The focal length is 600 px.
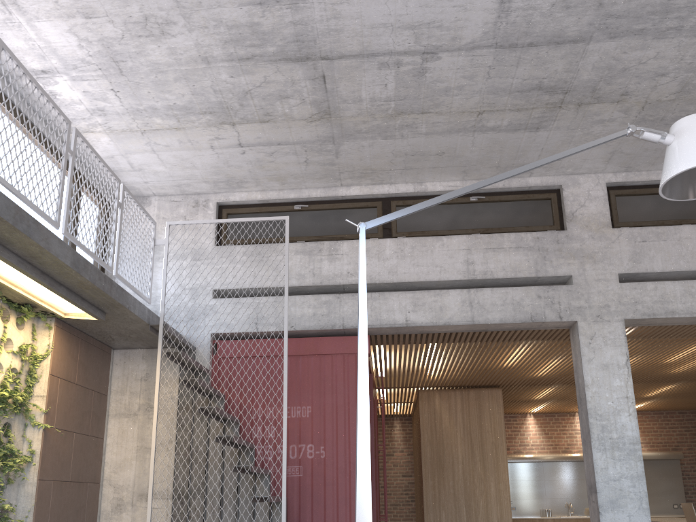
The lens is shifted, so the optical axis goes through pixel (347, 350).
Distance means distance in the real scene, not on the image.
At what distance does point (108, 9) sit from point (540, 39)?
361 cm

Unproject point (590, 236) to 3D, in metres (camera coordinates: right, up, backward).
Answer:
(2.90, 1.37, -7.12)

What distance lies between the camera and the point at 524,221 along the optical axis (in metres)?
7.35

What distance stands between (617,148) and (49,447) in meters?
6.86

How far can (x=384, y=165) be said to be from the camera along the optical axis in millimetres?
7072

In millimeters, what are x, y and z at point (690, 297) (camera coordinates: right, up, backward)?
(3937, 615, -6856)

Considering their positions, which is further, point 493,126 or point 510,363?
point 510,363

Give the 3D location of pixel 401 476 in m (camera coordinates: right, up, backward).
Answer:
(1.28, -3.01, -14.30)

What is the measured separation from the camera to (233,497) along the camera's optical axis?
21.9 feet

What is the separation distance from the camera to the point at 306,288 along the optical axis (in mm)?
7330

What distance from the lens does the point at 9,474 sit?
213 inches

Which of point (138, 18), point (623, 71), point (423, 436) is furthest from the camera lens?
point (423, 436)

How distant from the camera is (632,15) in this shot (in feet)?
16.1

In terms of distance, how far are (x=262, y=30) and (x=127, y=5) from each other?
1076 mm

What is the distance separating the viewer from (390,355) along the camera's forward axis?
8.43 meters

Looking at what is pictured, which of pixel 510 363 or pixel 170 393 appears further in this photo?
pixel 510 363

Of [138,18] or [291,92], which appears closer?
[138,18]

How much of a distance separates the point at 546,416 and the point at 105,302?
11507 millimetres

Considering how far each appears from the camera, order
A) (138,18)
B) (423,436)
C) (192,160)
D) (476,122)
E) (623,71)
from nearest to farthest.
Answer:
(138,18) < (623,71) < (476,122) < (192,160) < (423,436)

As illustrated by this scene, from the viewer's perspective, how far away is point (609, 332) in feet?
22.4

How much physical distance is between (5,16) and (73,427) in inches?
148

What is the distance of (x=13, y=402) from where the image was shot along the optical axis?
217 inches

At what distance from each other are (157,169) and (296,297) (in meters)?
2.23
